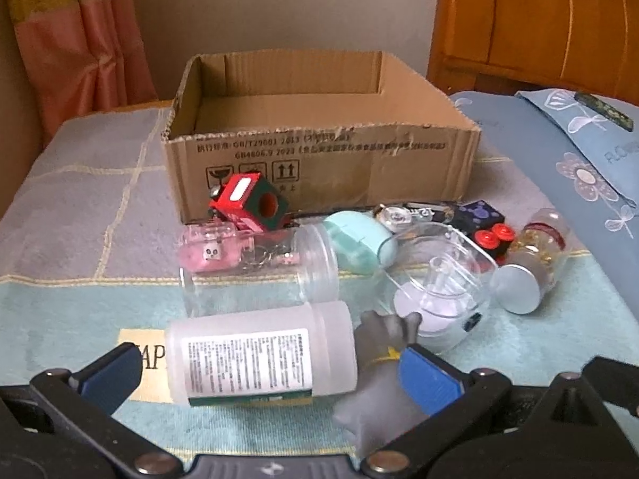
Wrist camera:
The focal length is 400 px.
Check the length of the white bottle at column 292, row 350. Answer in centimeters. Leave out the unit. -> 8.1
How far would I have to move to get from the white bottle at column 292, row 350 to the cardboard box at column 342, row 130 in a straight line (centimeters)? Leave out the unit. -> 17.1
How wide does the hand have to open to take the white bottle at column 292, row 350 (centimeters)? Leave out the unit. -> 3.9
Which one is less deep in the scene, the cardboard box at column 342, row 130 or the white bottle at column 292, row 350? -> white bottle
